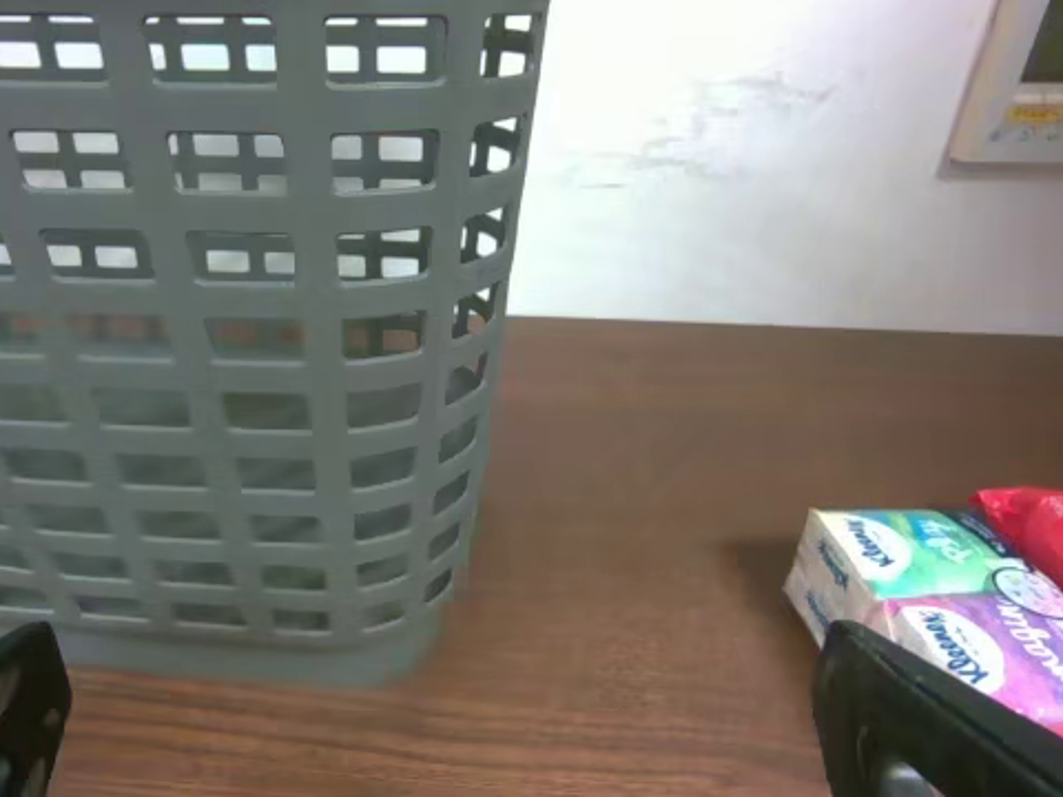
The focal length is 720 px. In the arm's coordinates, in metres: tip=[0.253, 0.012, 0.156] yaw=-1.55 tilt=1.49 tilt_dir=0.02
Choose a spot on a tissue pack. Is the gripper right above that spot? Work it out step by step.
Tissue pack: at (942, 587)
Where the gripper would land: below the picture
Offset right in the picture ≈ 0.183 m
Offset up in the picture ≈ 0.128 m
Picture right, in the arm's axes = (cos(yaw), sin(yaw)) = (cos(-1.55), sin(-1.55)) = (0.021, -1.000)
Picture up, in the arm's axes = (-sin(yaw), cos(yaw)) = (1.000, 0.021)
Move = offset right × picture right + offset up × picture up = 0.183 × (0.021, -1.000) + 0.128 × (1.000, 0.021) = (0.132, -0.180) m
Goal = tip + move = (0.253, 0.012) + (0.132, -0.180) = (0.385, -0.168) m
Distance to move = √(0.132² + (-0.180)²) = 0.223 m
Lined up (within 0.02 m)? 0.223 ≥ 0.02, so no
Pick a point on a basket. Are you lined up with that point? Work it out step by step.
Basket: at (289, 342)
Where the gripper would land: below the picture
Offset right in the picture ≈ -0.043 m
Offset up in the picture ≈ 0.108 m
Picture right, in the arm's axes = (cos(yaw), sin(yaw)) = (cos(-1.55), sin(-1.55)) = (0.021, -1.000)
Picture up, in the arm's axes = (-sin(yaw), cos(yaw)) = (1.000, 0.021)
Move = offset right × picture right + offset up × picture up = -0.043 × (0.021, -1.000) + 0.108 × (1.000, 0.021) = (0.107, 0.045) m
Goal = tip + move = (0.253, 0.012) + (0.107, 0.045) = (0.360, 0.057) m
Distance to move = √(0.107² + 0.045²) = 0.116 m
Lined up (within 0.02 m)? 0.116 ≥ 0.02, so no
